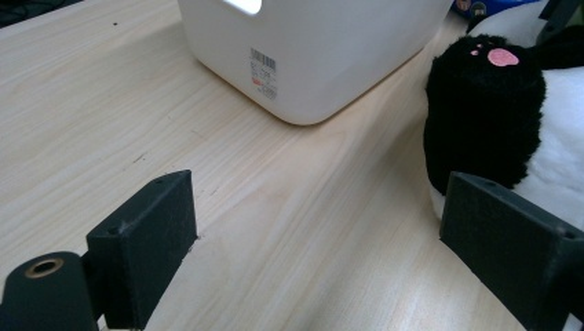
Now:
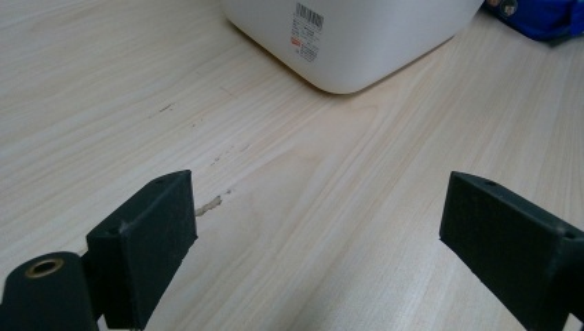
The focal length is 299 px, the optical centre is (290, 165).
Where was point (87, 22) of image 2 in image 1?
[65, 78]
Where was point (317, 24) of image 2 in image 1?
[271, 66]
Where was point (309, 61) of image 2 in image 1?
[271, 99]
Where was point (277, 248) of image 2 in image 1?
[245, 291]
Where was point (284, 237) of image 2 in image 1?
[251, 279]
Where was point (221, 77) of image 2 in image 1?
[191, 120]
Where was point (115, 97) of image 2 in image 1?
[91, 152]
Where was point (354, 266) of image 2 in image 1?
[319, 303]
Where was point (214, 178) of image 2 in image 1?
hidden
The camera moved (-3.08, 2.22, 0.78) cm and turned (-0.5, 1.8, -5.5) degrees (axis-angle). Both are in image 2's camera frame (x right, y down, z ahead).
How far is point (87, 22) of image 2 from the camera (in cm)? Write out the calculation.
Match in image 1: (65, 78)
Lens distortion: small
Without the rotation = (65, 78) rotated by (0.5, -1.8, 5.5) degrees = (59, 51)
Parallax in y = 51 - 22 = 29 px
Pixels from centre = 51 - 165 = -114 px
Depth = (focal length · move down - pixels from centre · move ahead) / parallax = (299 · 2.22 - (-114) · 0.78) / 29 = (663.78 - (-88.92)) / 29 = 752.7 / 29 = 26.0 cm
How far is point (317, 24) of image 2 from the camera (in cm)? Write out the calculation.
Match in image 1: (271, 66)
Lens distortion: small
Without the rotation = (271, 66) rotated by (0.5, -1.8, 5.5) degrees = (271, 61)
Parallax in x = 271 - 317 = -46 px
Pixels from centre = 271 - 290 = -19 px
Depth = (focal length · move right - pixels from centre · move ahead) / parallax = (299 · (-3.08) - (-19) · 0.78) / (-46) = (-920.92 - (-14.82)) / (-46) = -906.1 / (-46) = 19.7 cm
